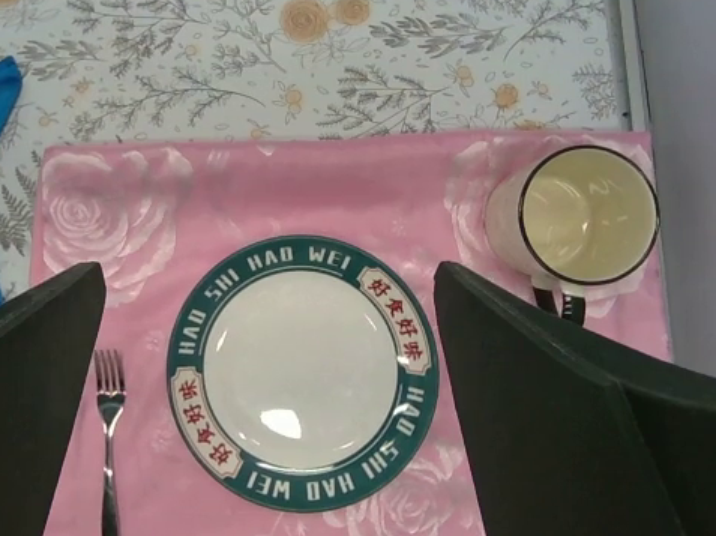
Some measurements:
- The green-rimmed white plate at (303, 359) less wide than 50 cm?
- yes
- How far into the scene is the cloth at (153, 212), counting from the camera?
- around 46.5 cm
